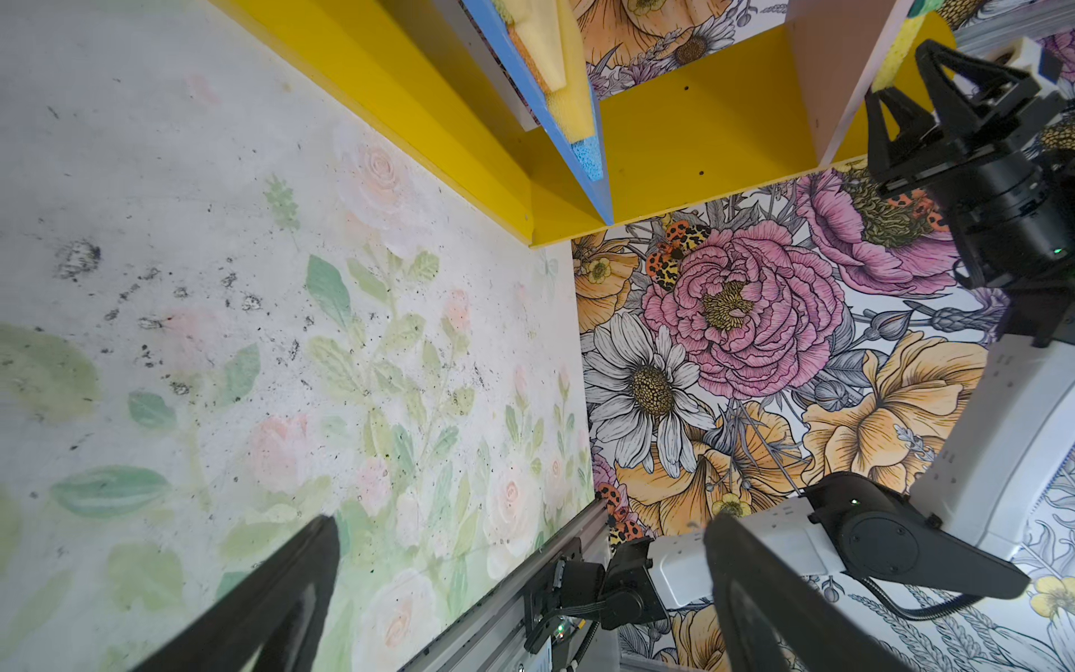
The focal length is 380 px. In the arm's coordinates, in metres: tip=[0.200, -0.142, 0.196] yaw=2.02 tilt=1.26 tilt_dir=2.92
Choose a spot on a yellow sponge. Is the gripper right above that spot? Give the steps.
Yellow sponge: pixel (569, 101)
Spot straight below the gripper: (152, 517)
Offset right in the image ≈ 0.142 m
Offset up in the image ≈ 0.304 m
Image right, in the arm's axes = (cos(yaw), sin(yaw)) = (cos(2.02), sin(2.02)) = (-0.434, 0.901)
Image up, in the arm's axes = (-sin(yaw), cos(yaw)) = (-0.901, -0.434)
Move = offset right × image right + offset up × image up = 0.142 × (-0.434, 0.901) + 0.304 × (-0.901, -0.434) = (-0.336, -0.004) m
Target = tip + move = (0.200, -0.142) + (-0.336, -0.004) = (-0.136, -0.146) m
Distance to move = √((-0.336)² + (-0.004)²) = 0.336 m
Lined up (within 0.02 m)? 0.336 ≥ 0.02, so no
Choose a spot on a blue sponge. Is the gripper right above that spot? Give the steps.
Blue sponge: pixel (588, 150)
Spot straight below the gripper: (152, 517)
Offset right in the image ≈ 0.219 m
Offset up in the image ≈ 0.323 m
Image right, in the arm's axes = (cos(yaw), sin(yaw)) = (cos(2.02), sin(2.02)) = (-0.434, 0.901)
Image up, in the arm's axes = (-sin(yaw), cos(yaw)) = (-0.901, -0.434)
Move = offset right × image right + offset up × image up = 0.219 × (-0.434, 0.901) + 0.323 × (-0.901, -0.434) = (-0.386, 0.057) m
Target = tip + move = (0.200, -0.142) + (-0.386, 0.057) = (-0.186, -0.085) m
Distance to move = √((-0.386)² + 0.057²) = 0.390 m
Lined up (within 0.02 m)? 0.390 ≥ 0.02, so no
